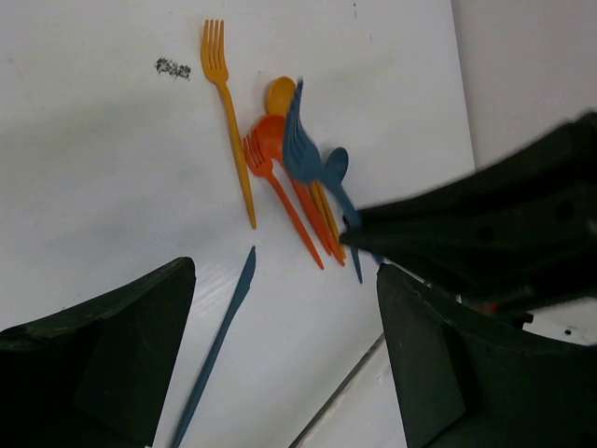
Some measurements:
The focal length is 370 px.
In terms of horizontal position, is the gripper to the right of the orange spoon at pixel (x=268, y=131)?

yes

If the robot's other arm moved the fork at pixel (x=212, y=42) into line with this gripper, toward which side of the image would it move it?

right

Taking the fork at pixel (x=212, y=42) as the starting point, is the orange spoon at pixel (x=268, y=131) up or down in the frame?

down

